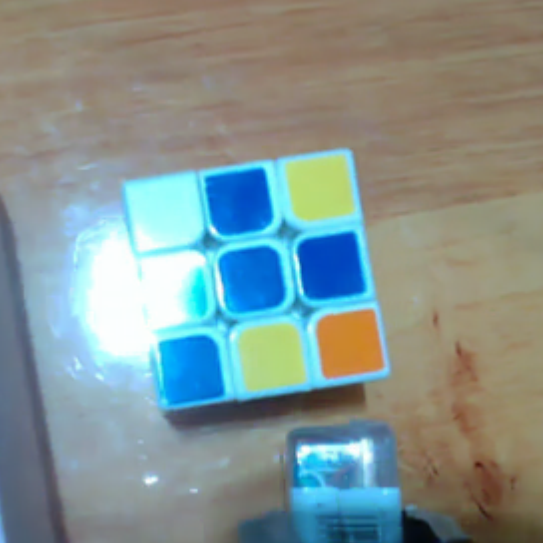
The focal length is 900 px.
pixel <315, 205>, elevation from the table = 5.7 cm
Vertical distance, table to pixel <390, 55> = 0.0 cm
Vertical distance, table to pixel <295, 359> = 5.7 cm
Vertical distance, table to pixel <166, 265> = 5.7 cm
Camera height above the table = 26.4 cm
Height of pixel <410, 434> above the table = 0.0 cm
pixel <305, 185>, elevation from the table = 5.7 cm
